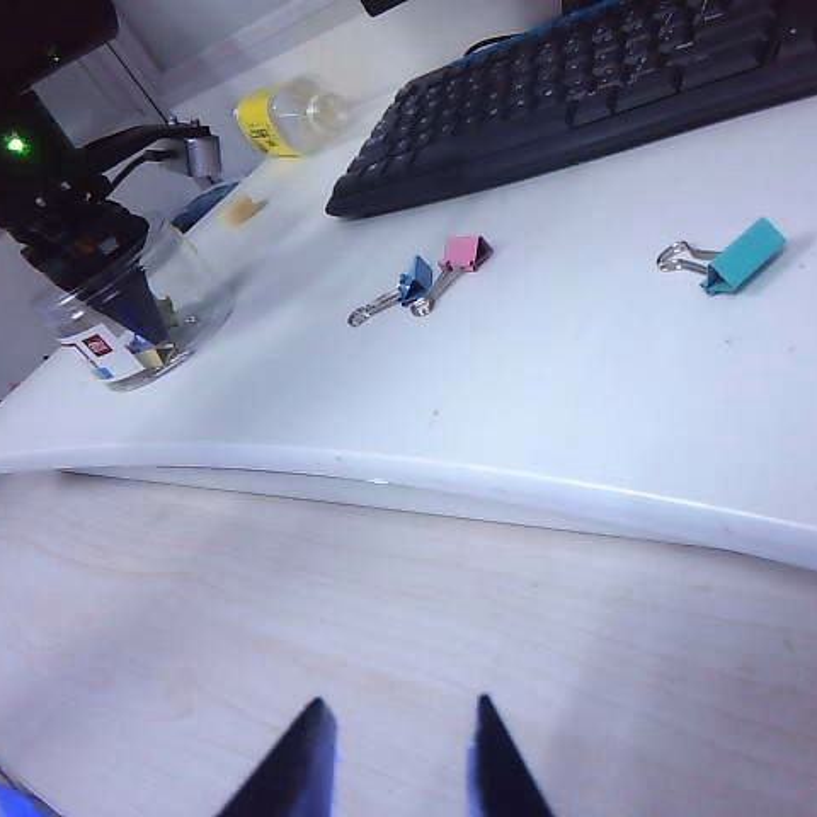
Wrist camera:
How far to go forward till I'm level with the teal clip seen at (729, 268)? around 181mm
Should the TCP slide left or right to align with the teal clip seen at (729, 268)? right
